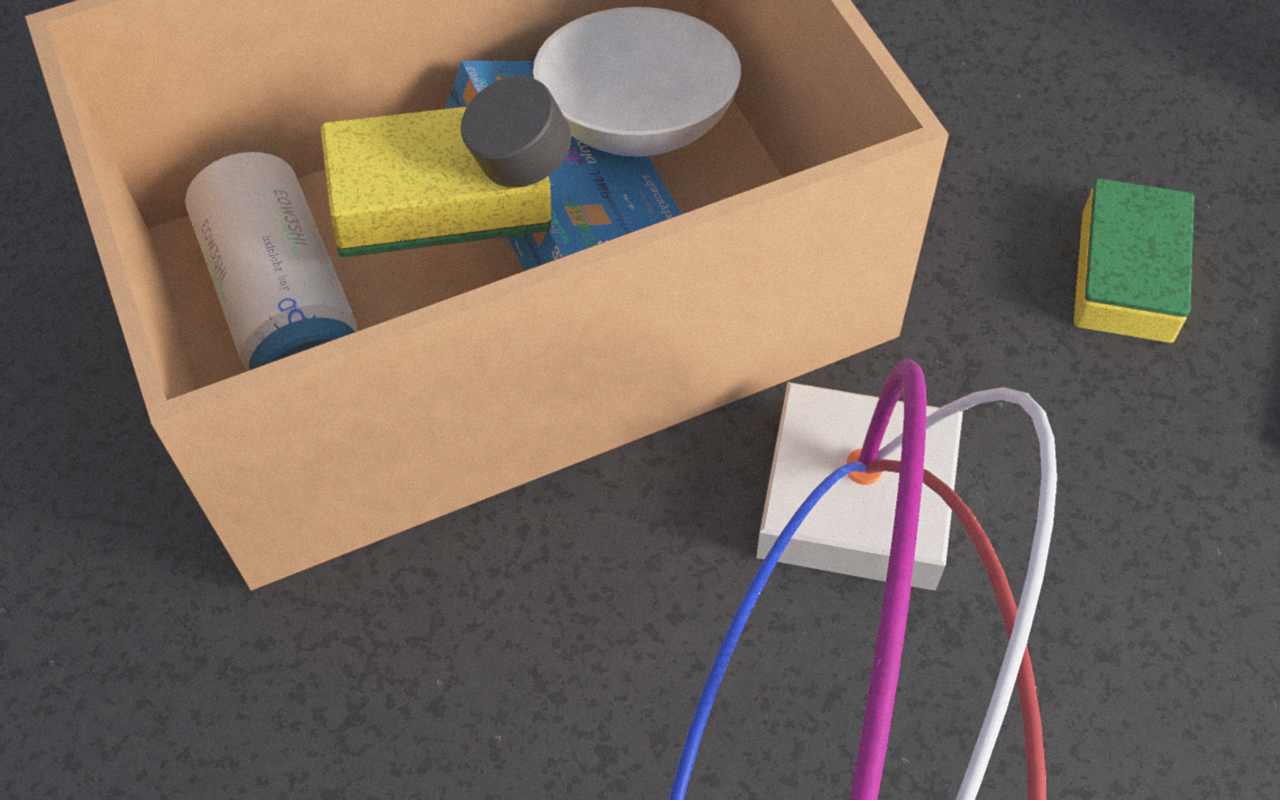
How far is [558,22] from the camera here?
2.874 feet

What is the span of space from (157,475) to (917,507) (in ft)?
1.51

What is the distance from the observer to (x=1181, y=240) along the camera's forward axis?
0.82m

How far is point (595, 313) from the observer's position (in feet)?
2.23

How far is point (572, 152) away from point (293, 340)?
193mm

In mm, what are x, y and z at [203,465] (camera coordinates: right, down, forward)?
(-193, 29, 646)

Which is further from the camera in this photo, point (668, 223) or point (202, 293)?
point (202, 293)

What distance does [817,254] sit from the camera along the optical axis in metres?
0.72

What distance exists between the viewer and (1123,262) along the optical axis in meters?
0.81

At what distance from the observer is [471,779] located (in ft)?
2.29

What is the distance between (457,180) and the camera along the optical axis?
747 millimetres

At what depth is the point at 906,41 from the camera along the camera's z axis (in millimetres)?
946

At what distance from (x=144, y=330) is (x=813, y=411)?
0.34m

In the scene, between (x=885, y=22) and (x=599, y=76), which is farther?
(x=885, y=22)

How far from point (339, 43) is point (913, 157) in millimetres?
337

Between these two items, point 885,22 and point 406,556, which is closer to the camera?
point 406,556

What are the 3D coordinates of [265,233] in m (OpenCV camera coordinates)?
(-0.202, -0.090, 0.788)
